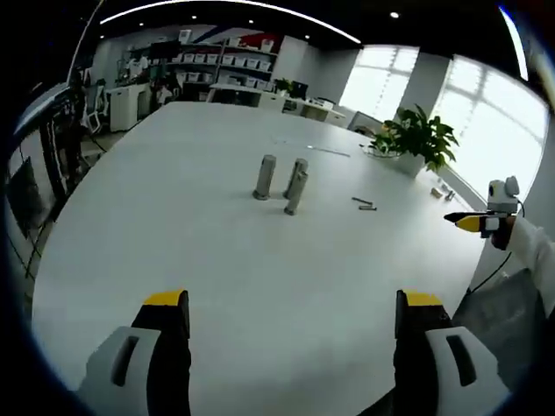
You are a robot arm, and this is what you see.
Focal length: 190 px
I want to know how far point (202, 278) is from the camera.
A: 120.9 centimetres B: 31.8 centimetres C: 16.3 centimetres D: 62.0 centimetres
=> C: 16.3 centimetres
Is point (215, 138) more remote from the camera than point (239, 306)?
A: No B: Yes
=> B: Yes
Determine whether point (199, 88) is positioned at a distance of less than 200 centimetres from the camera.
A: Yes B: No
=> B: No
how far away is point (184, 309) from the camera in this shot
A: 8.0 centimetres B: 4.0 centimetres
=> A: 8.0 centimetres
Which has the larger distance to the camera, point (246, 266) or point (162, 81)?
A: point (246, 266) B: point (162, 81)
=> B: point (162, 81)
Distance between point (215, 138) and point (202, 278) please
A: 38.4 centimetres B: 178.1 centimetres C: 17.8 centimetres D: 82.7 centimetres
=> A: 38.4 centimetres
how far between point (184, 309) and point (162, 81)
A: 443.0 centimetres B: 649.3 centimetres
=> A: 443.0 centimetres
